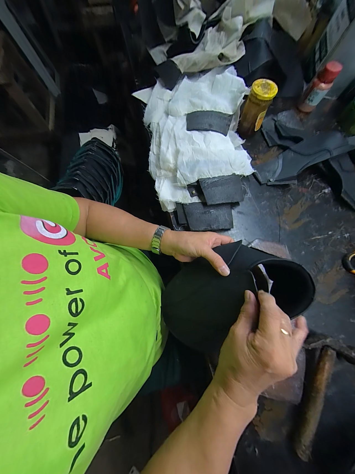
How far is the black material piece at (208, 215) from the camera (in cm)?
36.0
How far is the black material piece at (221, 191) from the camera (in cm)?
35.8
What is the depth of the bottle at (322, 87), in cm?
43.3
